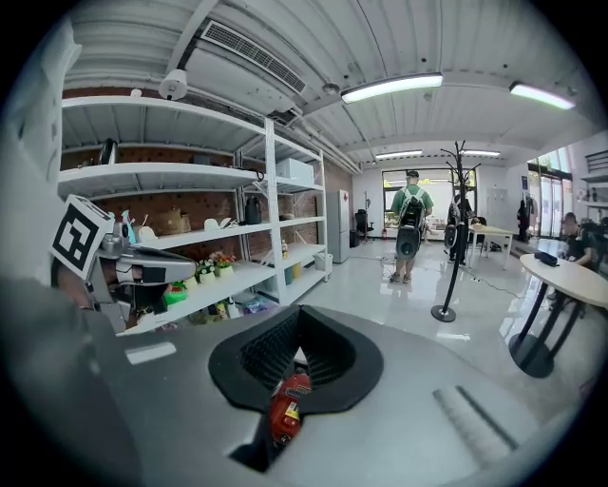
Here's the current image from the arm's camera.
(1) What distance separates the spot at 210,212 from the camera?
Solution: approximately 132.0 cm
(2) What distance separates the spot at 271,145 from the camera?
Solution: approximately 110.0 cm
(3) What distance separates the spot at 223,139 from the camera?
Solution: approximately 104.6 cm
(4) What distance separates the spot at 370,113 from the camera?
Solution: approximately 192.8 cm
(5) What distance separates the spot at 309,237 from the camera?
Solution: approximately 285.0 cm
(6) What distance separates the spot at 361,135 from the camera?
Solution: approximately 274.6 cm
